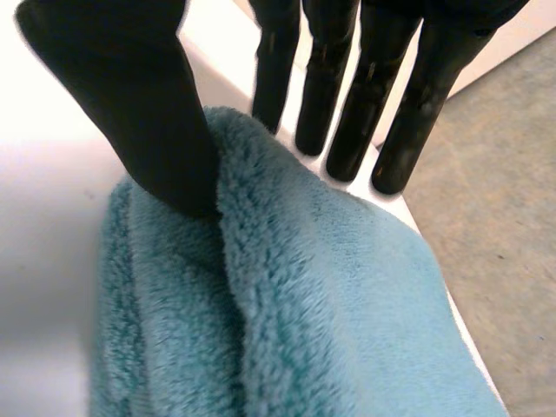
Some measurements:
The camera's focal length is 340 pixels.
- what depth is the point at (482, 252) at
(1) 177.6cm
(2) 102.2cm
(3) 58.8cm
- 3
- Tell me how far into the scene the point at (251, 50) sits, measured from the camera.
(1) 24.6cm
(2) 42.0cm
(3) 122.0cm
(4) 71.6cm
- 2
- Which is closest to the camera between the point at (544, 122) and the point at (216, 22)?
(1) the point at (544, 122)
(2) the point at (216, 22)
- 2
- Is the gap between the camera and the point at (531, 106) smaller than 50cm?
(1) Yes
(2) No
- 2
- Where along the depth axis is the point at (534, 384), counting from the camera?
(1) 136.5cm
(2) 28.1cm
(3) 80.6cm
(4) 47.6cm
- 4
